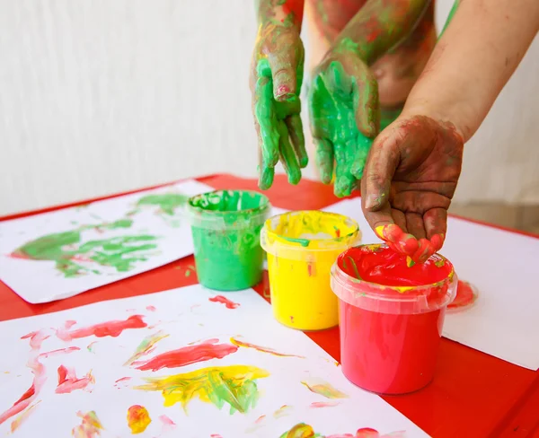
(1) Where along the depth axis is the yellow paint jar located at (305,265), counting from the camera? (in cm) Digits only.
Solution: 66.0
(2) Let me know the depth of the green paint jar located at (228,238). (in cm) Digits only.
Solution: 74.0
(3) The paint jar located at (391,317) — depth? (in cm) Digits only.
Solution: 57.6
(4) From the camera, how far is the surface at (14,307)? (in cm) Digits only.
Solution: 71.8
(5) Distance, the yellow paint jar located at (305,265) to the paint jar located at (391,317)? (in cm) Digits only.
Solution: 10.9
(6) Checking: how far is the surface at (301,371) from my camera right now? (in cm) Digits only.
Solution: 61.5
